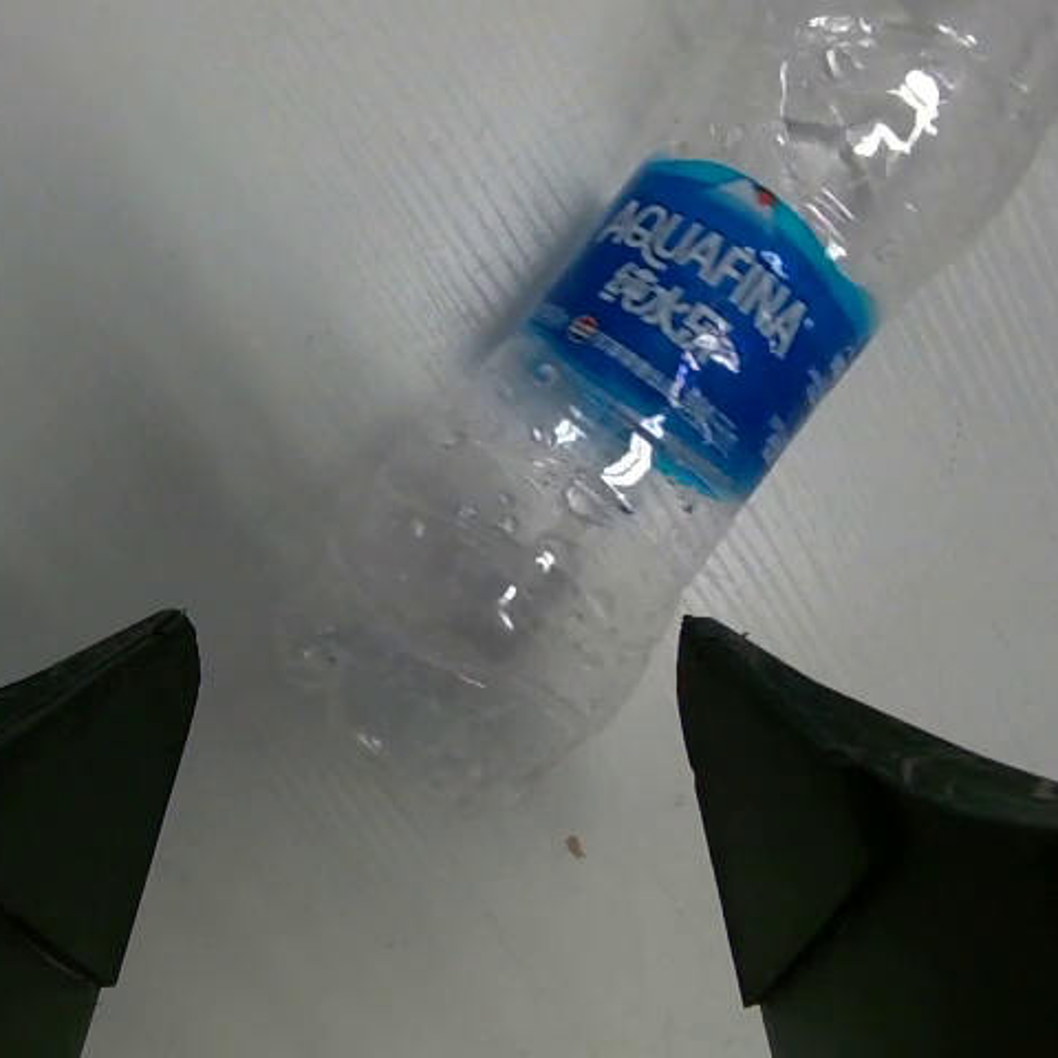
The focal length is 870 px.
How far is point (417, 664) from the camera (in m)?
0.21
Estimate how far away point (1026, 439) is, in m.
0.22
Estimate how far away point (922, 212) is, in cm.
20.4
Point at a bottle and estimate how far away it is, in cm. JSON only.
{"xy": [483, 616], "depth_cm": 21.2}
